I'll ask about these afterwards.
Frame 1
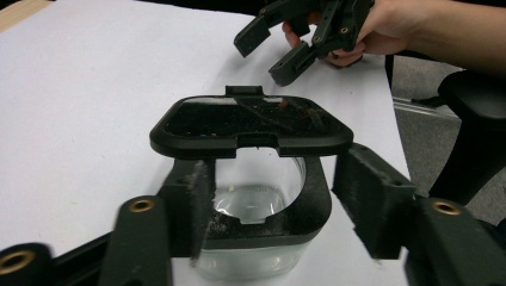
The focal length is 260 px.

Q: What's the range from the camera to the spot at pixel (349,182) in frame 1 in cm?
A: The picture puts the spot at pixel (349,182) in frame 1 at a depth of 9 cm.
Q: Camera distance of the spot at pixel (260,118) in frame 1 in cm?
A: The distance between the camera and the spot at pixel (260,118) in frame 1 comes out to 10 cm.
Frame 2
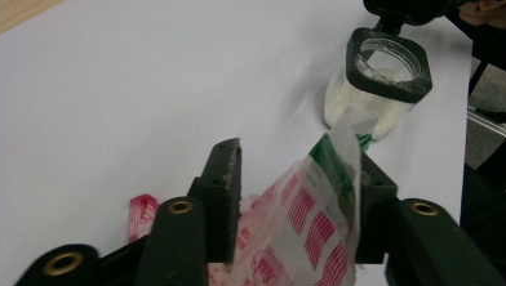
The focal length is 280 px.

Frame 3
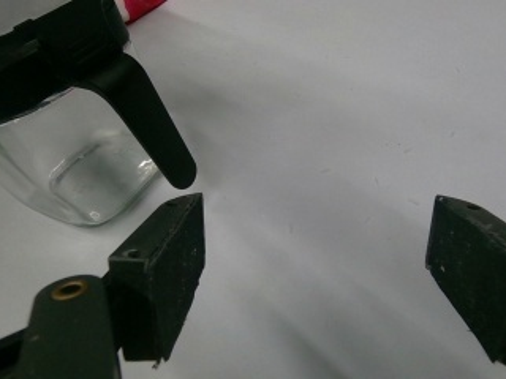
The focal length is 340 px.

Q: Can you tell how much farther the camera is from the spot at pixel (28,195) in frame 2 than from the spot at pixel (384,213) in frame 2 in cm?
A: How much farther the spot at pixel (28,195) in frame 2 is than the spot at pixel (384,213) in frame 2 from the camera: 15 cm.
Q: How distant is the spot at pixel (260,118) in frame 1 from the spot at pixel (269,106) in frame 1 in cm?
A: The straight-line distance between the spot at pixel (269,106) in frame 1 and the spot at pixel (260,118) in frame 1 is 2 cm.
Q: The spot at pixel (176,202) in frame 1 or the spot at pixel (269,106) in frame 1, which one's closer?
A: Looking at the spot at pixel (269,106) in frame 1 and the spot at pixel (176,202) in frame 1, what sits nearer the lens is the spot at pixel (176,202) in frame 1.
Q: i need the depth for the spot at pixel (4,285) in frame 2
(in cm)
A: The range from the camera to the spot at pixel (4,285) in frame 2 is 19 cm.
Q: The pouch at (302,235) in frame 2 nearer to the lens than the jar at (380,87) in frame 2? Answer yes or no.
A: yes
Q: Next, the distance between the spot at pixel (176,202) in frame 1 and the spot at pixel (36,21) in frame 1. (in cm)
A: Measured in 3D, the distance from the spot at pixel (176,202) in frame 1 to the spot at pixel (36,21) in frame 1 is 44 cm.
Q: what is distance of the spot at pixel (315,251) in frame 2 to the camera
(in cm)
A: The spot at pixel (315,251) in frame 2 sits 9 cm from the camera.
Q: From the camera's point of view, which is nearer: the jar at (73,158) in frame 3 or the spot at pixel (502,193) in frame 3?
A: Looking at the jar at (73,158) in frame 3 and the spot at pixel (502,193) in frame 3, the camera sits closer to the spot at pixel (502,193) in frame 3.
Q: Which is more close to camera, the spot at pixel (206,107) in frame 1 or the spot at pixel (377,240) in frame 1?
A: In the depth comparison of the spot at pixel (206,107) in frame 1 and the spot at pixel (377,240) in frame 1, the closer one is the spot at pixel (377,240) in frame 1.
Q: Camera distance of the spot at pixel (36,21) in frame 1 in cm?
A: Relative to the camera, the spot at pixel (36,21) in frame 1 sits at a depth of 36 cm.
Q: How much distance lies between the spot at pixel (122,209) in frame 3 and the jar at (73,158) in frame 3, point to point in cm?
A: The vector from the spot at pixel (122,209) in frame 3 to the jar at (73,158) in frame 3 has a length of 3 cm.
